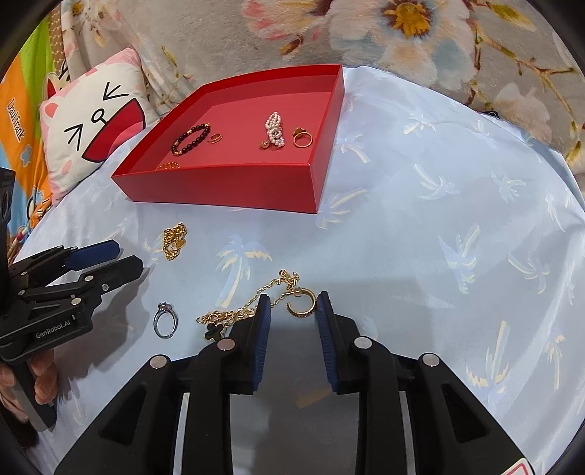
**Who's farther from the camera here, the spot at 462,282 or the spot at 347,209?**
spot at 347,209

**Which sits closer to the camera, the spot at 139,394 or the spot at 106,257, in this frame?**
spot at 139,394

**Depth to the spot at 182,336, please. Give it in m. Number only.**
0.123

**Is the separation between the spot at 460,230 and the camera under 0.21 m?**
yes

